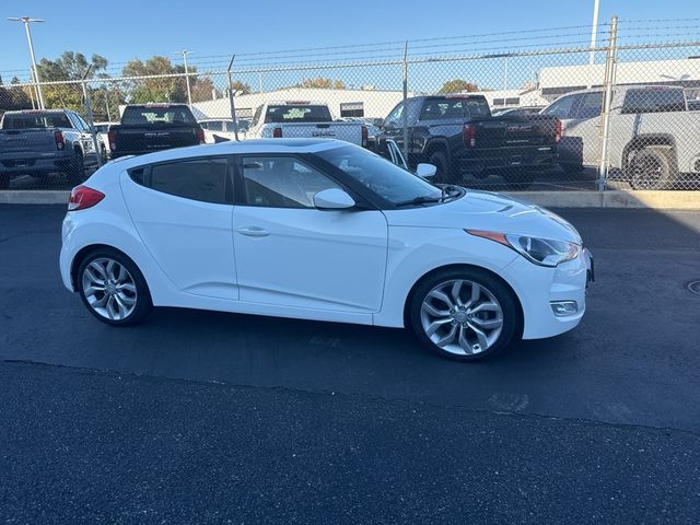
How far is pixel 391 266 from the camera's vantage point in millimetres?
3934

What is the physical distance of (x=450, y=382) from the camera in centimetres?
373

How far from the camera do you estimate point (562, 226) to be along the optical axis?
4.12 metres

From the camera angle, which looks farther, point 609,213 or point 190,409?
point 609,213

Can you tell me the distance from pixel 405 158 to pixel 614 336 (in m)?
6.45

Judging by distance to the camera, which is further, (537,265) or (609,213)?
(609,213)

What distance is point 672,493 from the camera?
8.59 feet

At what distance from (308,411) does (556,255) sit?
193 cm

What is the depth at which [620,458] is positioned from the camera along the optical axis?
2895mm

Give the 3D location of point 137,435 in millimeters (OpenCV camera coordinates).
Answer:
(-1219, 993, 3236)

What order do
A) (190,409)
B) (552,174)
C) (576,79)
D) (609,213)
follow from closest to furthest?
(190,409) < (609,213) < (552,174) < (576,79)

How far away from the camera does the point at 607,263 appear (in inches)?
250

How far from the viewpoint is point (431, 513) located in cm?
255

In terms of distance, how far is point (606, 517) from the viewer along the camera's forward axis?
2.49 m

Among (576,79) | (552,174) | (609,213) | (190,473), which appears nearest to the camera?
(190,473)

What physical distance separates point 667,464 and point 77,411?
3.37 meters

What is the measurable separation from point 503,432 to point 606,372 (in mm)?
1103

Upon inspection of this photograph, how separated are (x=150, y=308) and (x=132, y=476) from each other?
2.10 metres

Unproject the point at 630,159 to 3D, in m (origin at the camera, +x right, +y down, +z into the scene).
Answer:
(5.01, -1.85, 10.09)

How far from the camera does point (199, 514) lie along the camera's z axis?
8.48 feet

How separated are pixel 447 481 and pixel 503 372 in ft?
4.13

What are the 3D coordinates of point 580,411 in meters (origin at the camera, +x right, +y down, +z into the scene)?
(1.36, 0.88, 3.35)

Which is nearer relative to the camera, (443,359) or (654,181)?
(443,359)
